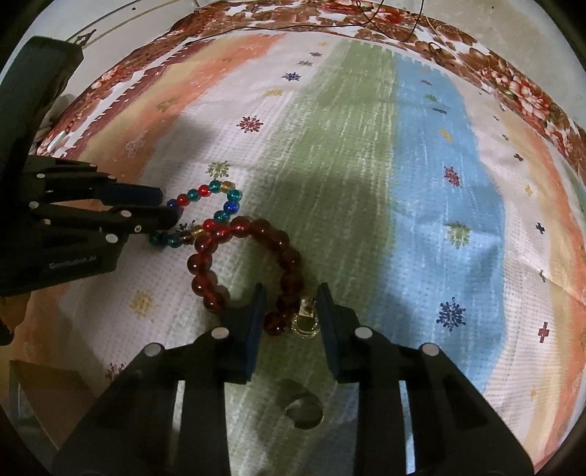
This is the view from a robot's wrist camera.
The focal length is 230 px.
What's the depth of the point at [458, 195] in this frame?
0.149 m.
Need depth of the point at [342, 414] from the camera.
0.093 m.
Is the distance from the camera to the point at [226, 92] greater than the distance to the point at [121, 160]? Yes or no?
Yes.
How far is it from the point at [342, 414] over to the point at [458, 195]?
0.182 m.
